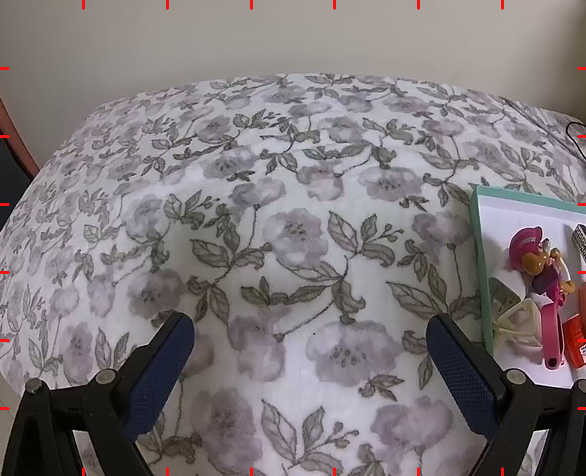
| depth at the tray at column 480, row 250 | 24 cm |
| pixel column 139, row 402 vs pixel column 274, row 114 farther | pixel column 274, row 114 |
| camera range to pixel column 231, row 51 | 53 cm |
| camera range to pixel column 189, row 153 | 41 cm |
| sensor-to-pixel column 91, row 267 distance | 31 cm |
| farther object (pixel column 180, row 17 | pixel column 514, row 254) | pixel column 180, row 17 |
